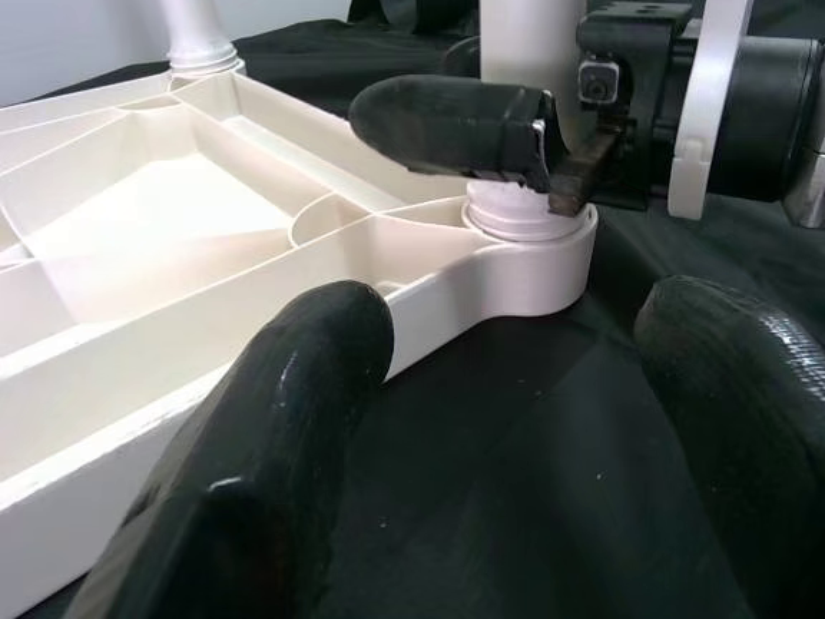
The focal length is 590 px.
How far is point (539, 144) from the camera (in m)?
0.155
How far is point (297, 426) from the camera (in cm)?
6.3
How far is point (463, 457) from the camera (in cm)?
17.4
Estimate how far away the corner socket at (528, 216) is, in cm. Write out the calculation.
Actual span ≈ 4.1 cm
Opposite edges: (466, 199), (576, 230)
Span in the image = sqrt((576 - 466)^2 + (230 - 199)^2) = 114 px
Depth = focal length * actual span / span in the image = 590 * 4.1 / 114 = 21.2 cm
